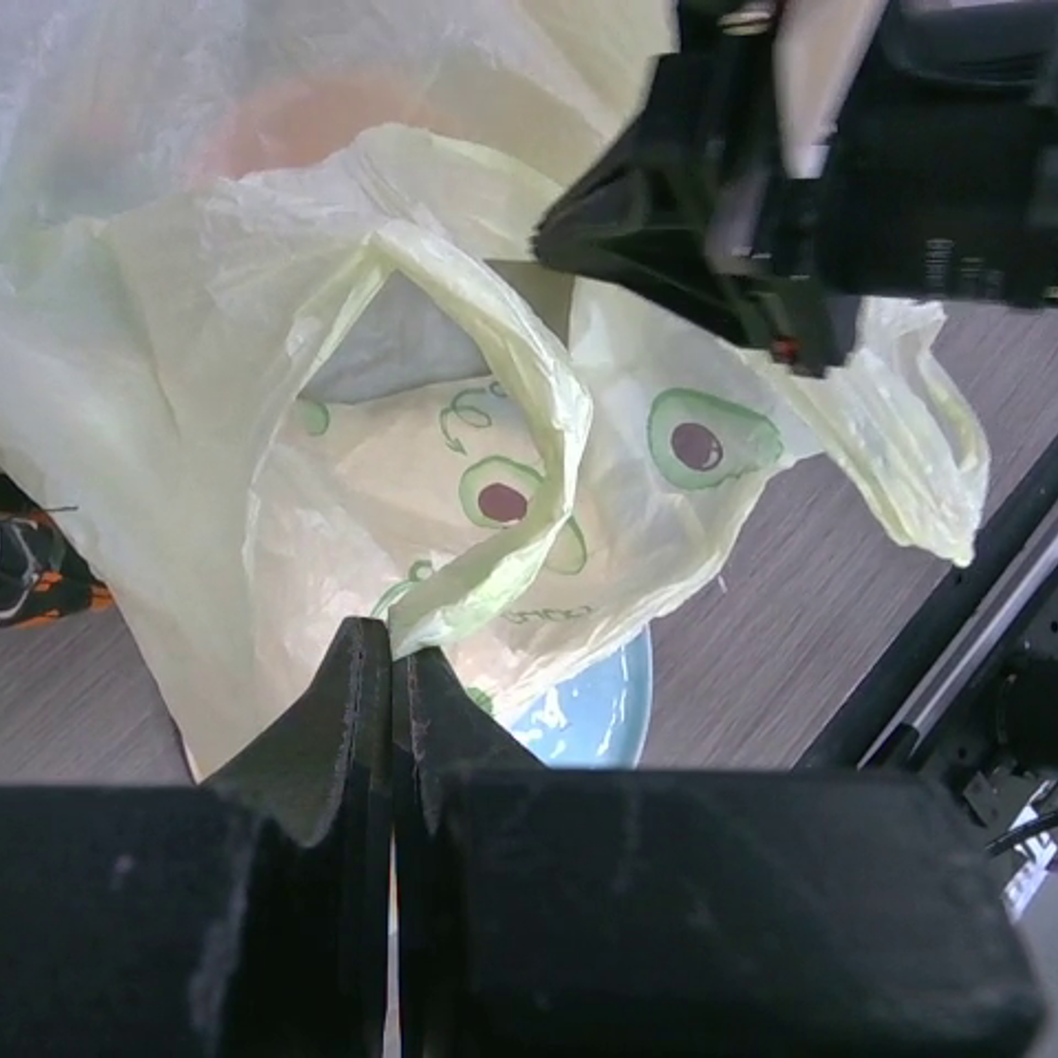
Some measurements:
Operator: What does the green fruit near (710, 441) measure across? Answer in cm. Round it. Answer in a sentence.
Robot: To grasp the green fruit near (710, 441), the gripper must open about 4 centimetres.
